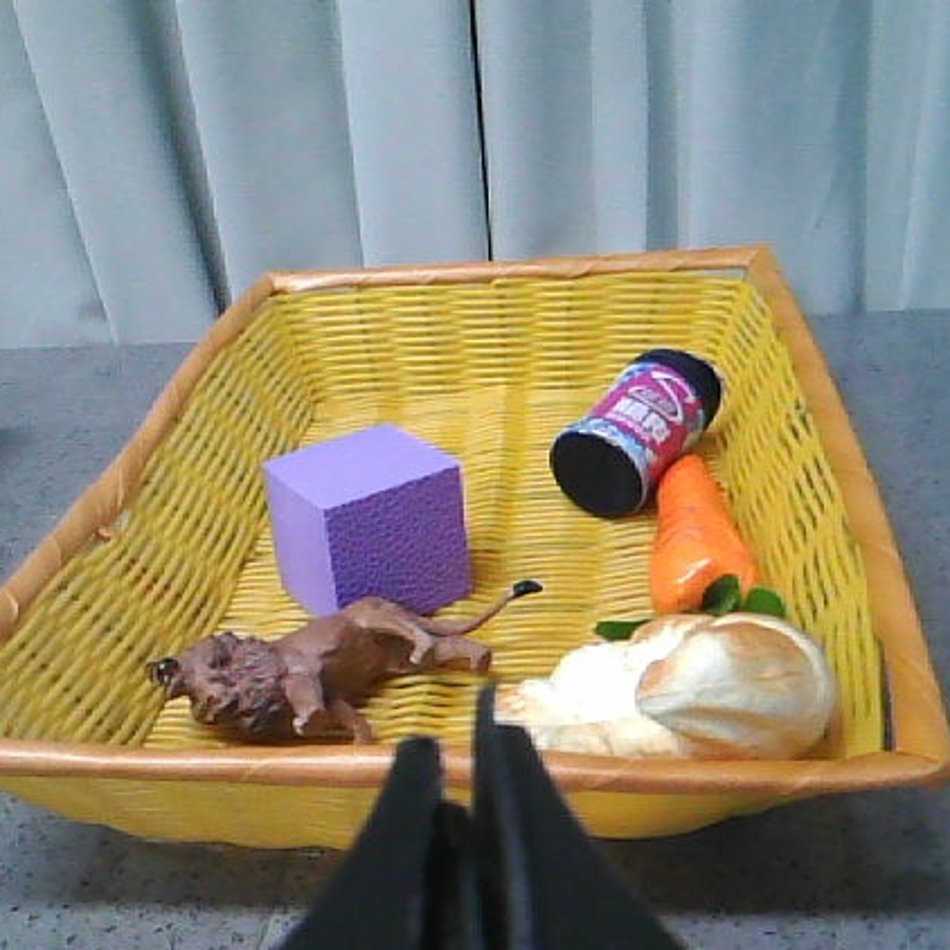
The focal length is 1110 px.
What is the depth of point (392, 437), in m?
0.455
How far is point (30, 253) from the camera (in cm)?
77.9
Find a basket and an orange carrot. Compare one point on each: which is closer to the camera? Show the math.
Basket: at (480, 359), depth ≈ 62.1 cm
Orange carrot: at (701, 545), depth ≈ 39.8 cm
Comparison: 39.8 < 62.1
Closer: orange carrot
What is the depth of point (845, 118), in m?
0.671
